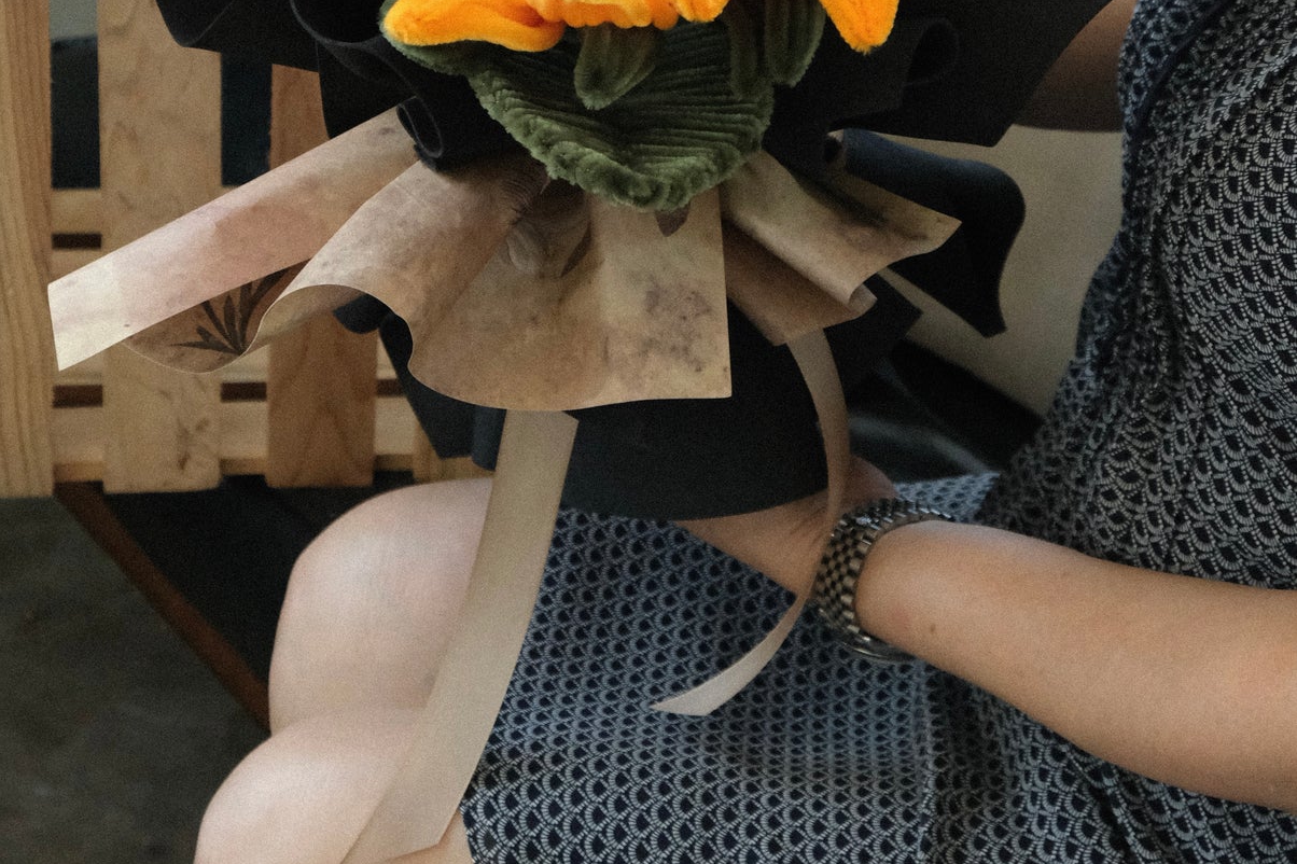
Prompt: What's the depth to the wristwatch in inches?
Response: Somewhere near 47.6 inches.

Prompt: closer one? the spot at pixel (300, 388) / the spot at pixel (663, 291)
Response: The spot at pixel (663, 291) sits closer.

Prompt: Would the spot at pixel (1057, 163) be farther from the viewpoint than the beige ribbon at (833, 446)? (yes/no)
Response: yes

